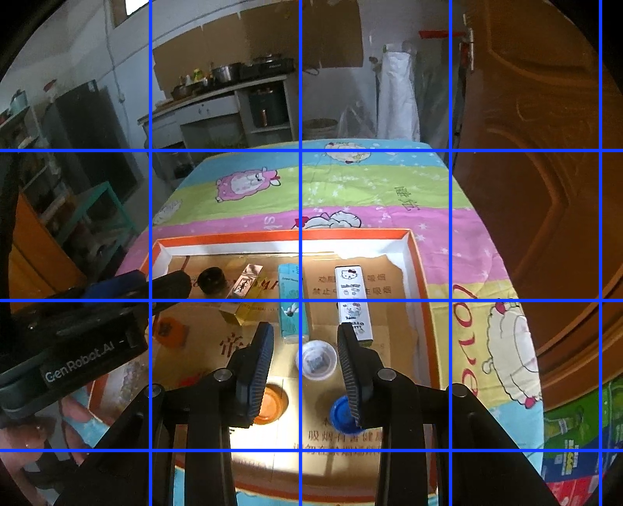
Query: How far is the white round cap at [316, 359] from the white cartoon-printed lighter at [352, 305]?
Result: Straight line: 5.3 cm.
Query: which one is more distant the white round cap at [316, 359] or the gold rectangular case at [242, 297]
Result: Probably the gold rectangular case.
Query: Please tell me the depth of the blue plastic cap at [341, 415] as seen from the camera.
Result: I'd estimate 14.2 cm.
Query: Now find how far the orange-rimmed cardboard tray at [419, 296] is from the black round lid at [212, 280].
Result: Around 19.6 cm.
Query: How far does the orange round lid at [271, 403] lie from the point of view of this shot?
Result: It's about 15.4 cm away.
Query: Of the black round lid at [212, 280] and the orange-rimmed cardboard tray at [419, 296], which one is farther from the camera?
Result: I'd go with the black round lid.
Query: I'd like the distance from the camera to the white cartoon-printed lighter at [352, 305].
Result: 19.2 cm, roughly.
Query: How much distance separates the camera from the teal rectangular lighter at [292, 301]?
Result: Looks like 20.2 cm.
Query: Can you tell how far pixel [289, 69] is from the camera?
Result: Depth: 111.0 cm.
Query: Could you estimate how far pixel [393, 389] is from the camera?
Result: Maybe 7.1 cm.
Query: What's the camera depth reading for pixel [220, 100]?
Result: Close to 120.0 cm.
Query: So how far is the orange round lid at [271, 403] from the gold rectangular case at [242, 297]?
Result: 9.2 cm
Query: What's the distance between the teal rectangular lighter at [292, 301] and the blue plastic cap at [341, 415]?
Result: It's about 10.1 cm.
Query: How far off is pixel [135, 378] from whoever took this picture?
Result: It's about 16.1 cm away.
